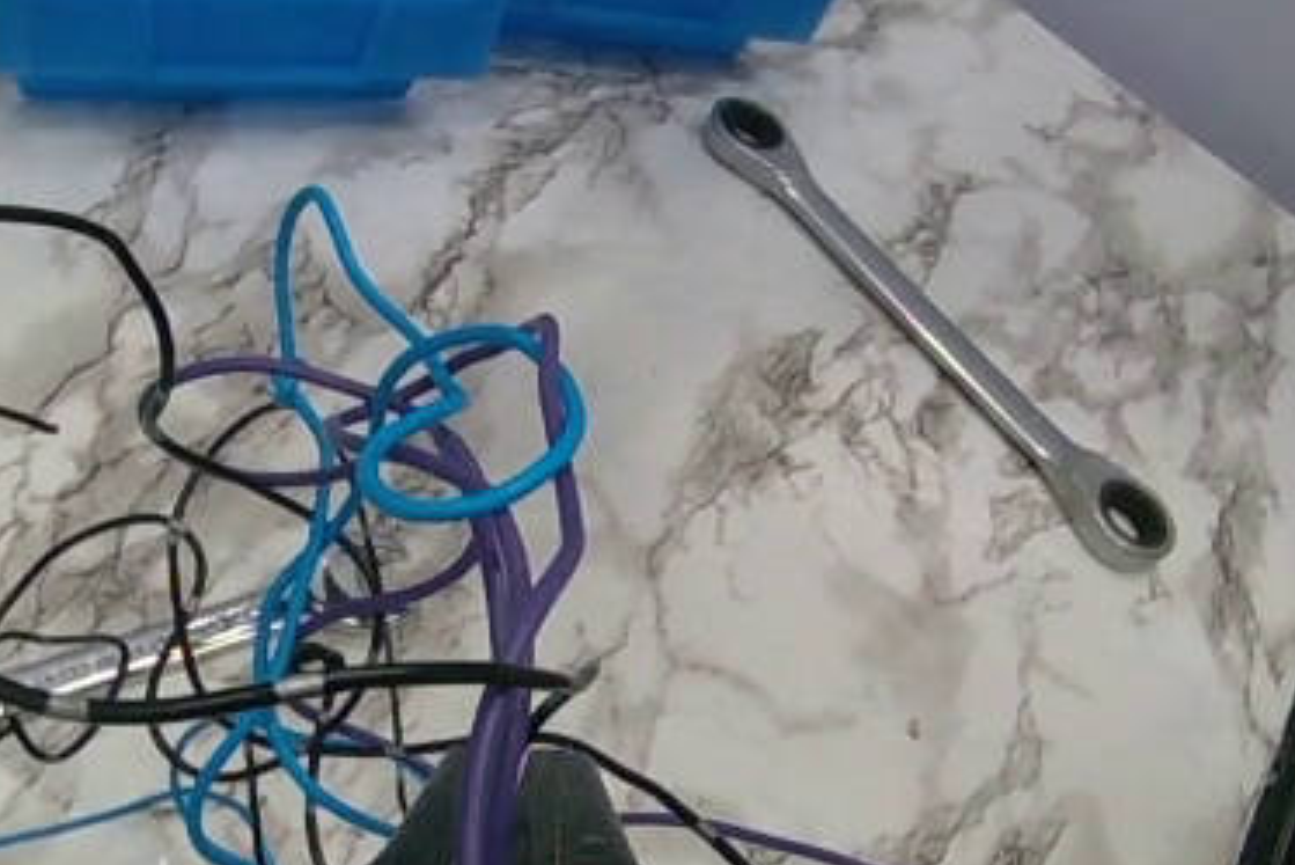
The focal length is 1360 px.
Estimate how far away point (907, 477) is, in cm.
45.4
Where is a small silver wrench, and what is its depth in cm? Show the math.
Pixel: (1109, 505)
Endpoints: (711, 112), (1155, 557)
Apparent span = sqrt((1155 - 711)**2 + (557 - 112)**2) = 629 px
Real span ~ 22.7 cm
Depth = focal length * real span / apparent span = 1360 * 22.7 / 629 = 49.1 cm
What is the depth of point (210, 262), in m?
0.396
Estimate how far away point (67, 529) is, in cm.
33.6
